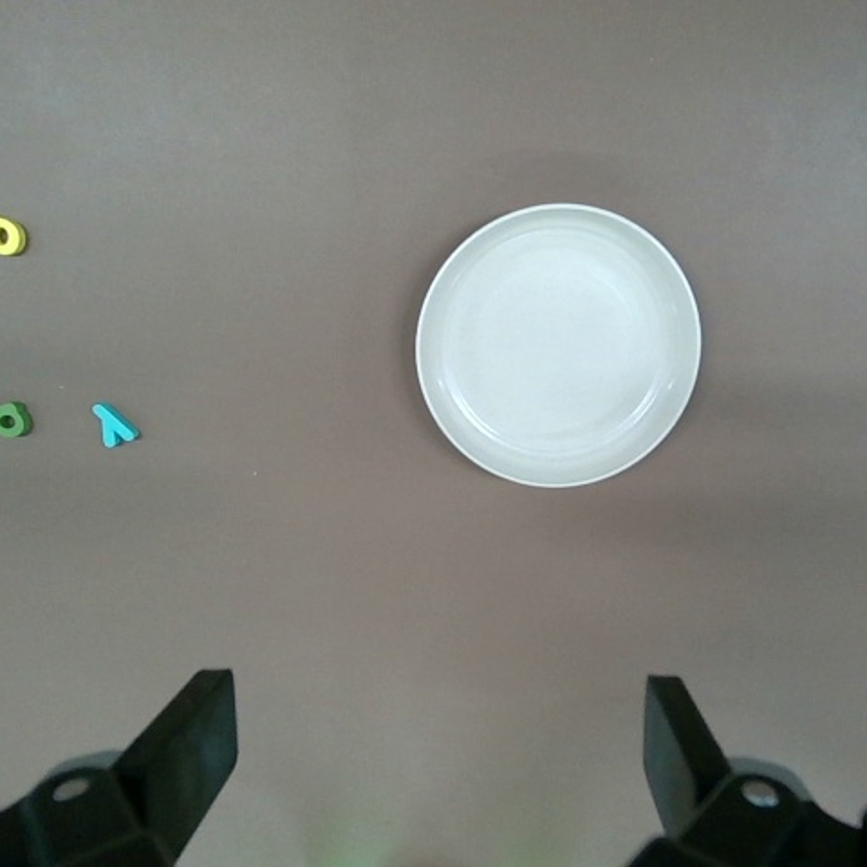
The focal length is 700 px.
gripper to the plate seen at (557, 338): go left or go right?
right
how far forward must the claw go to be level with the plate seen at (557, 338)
about 0.349m
